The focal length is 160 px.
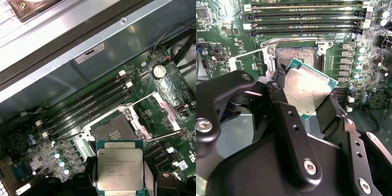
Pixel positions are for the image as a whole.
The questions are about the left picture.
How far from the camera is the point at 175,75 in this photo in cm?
25.1

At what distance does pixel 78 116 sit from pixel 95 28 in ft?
0.556

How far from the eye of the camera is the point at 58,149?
0.860 ft

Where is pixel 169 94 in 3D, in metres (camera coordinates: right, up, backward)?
(0.114, 0.005, -0.251)

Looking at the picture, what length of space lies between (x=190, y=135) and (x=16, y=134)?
0.280 metres

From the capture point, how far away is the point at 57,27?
0.970ft

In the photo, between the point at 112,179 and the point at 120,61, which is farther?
the point at 120,61

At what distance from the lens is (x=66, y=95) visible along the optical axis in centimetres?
25.2

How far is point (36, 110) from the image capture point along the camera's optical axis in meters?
0.243

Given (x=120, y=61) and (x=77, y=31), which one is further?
(x=120, y=61)

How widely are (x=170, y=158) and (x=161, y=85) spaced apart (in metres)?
0.112

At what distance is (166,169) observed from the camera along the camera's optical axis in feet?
0.752

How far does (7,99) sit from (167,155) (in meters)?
0.223

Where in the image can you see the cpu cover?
[167,111]

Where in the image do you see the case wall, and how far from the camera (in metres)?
(102, 48), 0.153 metres

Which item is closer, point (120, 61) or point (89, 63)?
point (89, 63)

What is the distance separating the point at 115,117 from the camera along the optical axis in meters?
0.254

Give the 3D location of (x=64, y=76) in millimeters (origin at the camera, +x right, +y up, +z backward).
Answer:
(-34, 22, -167)

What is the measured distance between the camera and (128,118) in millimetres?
251
